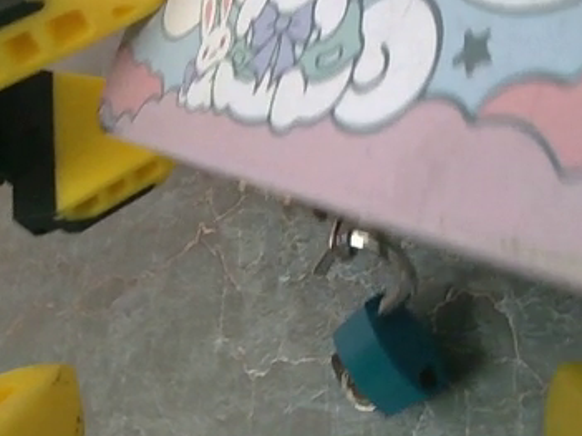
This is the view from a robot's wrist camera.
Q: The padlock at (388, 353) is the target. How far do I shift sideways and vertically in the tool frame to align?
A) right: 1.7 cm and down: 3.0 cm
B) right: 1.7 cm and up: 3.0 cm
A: A
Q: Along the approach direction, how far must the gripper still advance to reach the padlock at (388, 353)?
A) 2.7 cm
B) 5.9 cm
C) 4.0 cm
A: C
